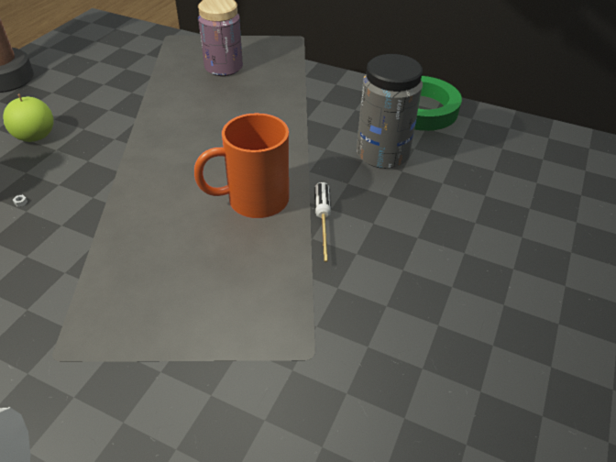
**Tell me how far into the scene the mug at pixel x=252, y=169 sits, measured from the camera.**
Somewhere near 59.9 cm.

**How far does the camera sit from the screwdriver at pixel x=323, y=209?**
It's about 64.0 cm away.

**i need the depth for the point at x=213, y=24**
Somewhere near 81.6 cm.

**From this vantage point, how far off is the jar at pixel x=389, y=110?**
Close to 65.4 cm.

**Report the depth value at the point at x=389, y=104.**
About 64.8 cm from the camera.

